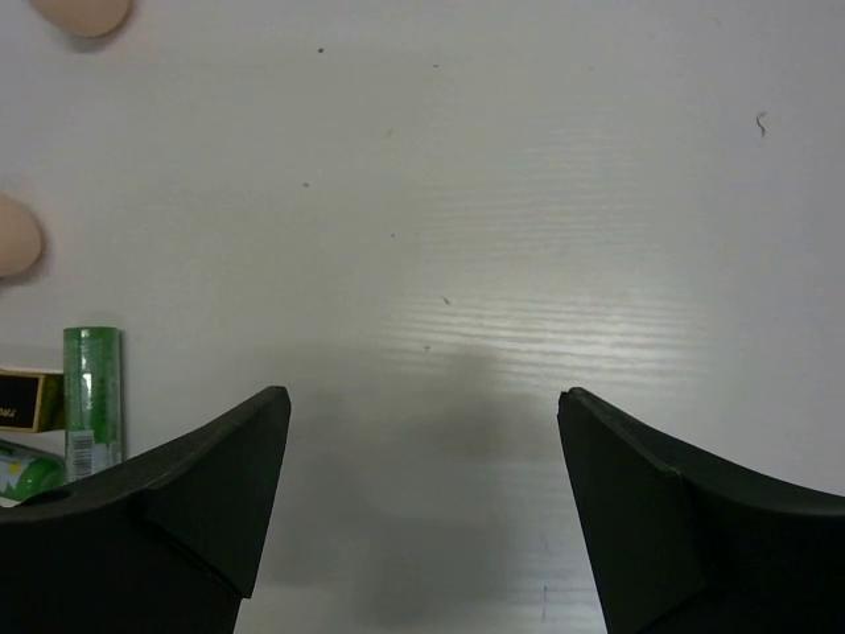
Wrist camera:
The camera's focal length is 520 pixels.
From the camera's perspective, does the hand sit right or left of the green tube @ (93, 349)?
(A) left (B) right
B
Is the gap between the gripper fingertips and the box @ (31, 395) larger than 0.07 m, measured in a straight line?
(A) Yes (B) No
A
Does pushing the gripper 0.022 m ahead make its fingertips undershoot the green tube @ (93, 349)?
(A) No (B) Yes
B
